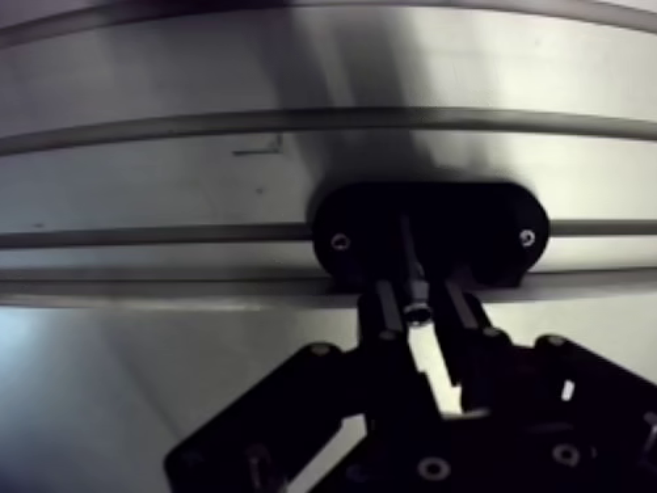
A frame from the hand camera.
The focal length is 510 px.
what is distance of the bolt @ 418,314 to the camera
Give it in millimeters. Digits only. 173
i need the depth for the black oval holder @ 497,216
Give it in millimeters. Digits only. 203
Estimate the true distance between the black oval holder @ 497,216 and the bolt @ 418,314. Give it in millimeters. Digits only. 61
Less than 80 millimetres between the lens and the table @ 102,171? Return a boolean. False
Is the point at 55,395 farther from the camera than the point at 569,150, or is it the other way around? point at 55,395
What's the as-the-crow-flies distance from the point at 91,357 to the table @ 102,171? Give it in millimeters. Digits only. 104
Could you estimate how far the point at 176,323 is from the camera? Give it in millimeters. Digits only. 230
